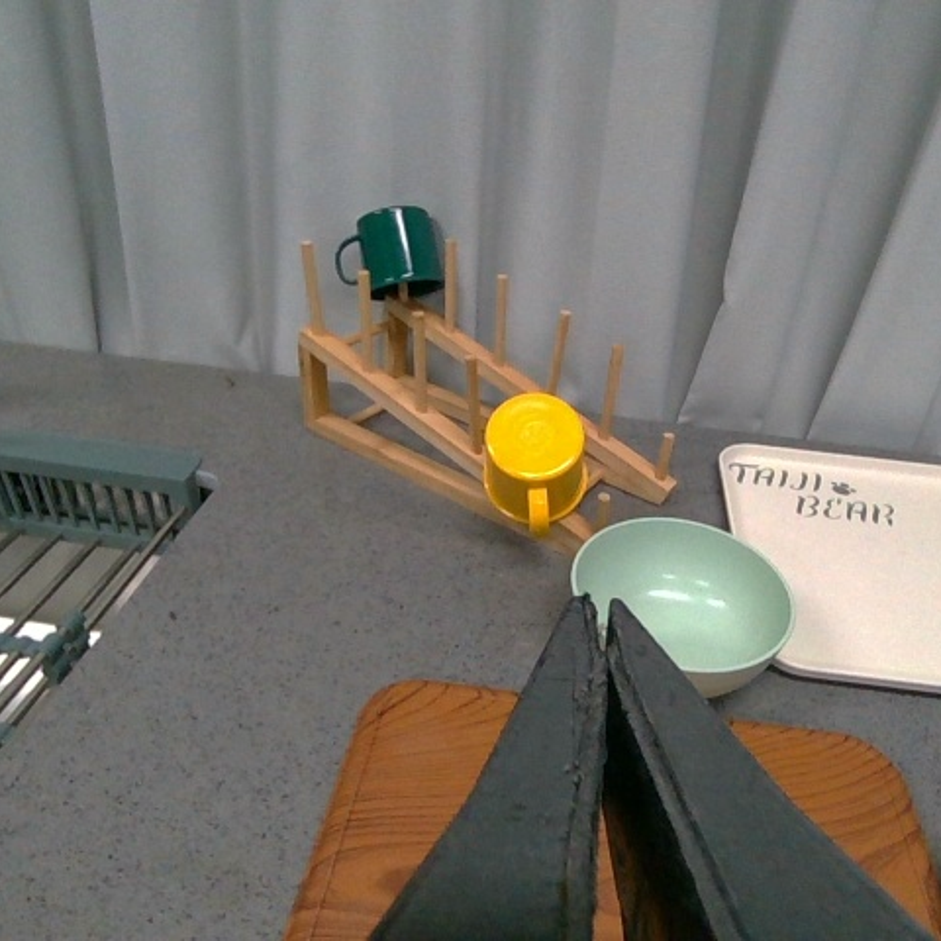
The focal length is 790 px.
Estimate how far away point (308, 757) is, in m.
0.429
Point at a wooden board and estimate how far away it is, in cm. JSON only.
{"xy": [424, 736], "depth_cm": 43.2}
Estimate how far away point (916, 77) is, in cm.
60.5
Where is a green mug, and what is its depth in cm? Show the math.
Pixel: (393, 236)
Edges: (385, 209), (390, 289)
Span in the image = √((390 - 385)² + (289 - 209)²) = 80 px
Physical span ≈ 7.1 cm
Depth = focal length · physical span / span in the image = 790 · 7.1 / 80 = 70.1 cm
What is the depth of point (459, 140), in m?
0.667
